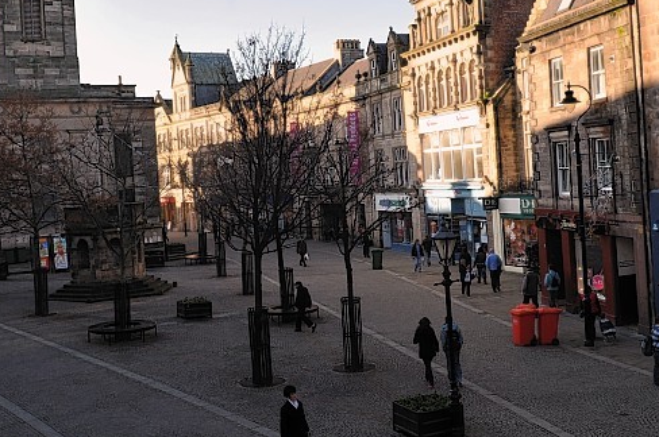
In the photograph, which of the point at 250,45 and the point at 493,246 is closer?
the point at 250,45

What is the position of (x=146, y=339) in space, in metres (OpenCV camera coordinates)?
(-5.37, 3.55, 26.71)

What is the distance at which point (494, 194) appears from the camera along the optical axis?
41.7 metres

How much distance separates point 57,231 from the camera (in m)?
56.4

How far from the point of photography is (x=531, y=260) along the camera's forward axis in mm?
30782

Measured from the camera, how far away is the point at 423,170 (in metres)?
49.6

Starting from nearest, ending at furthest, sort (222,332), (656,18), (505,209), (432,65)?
(656,18)
(222,332)
(505,209)
(432,65)

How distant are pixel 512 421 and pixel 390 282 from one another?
22237 millimetres

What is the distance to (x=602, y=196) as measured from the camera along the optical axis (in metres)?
26.7

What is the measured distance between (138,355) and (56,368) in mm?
2223

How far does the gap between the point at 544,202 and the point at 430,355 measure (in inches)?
519

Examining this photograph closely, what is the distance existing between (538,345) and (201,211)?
2240 centimetres

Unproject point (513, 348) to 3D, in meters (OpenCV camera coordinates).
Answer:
(4.83, 3.40, 23.12)

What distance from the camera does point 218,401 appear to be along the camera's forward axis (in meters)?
18.8

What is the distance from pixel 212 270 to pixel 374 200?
1398 centimetres

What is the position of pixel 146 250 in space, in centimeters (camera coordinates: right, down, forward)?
(-1033, 176, 5108)

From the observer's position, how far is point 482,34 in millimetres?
41912

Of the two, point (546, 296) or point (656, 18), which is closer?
point (656, 18)

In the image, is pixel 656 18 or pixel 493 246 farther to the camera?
pixel 493 246

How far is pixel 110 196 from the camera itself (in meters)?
42.7

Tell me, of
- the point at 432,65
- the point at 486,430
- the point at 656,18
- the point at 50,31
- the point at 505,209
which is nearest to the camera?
the point at 486,430

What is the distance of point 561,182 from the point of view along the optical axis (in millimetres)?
29519

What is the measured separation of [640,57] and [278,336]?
1304 cm
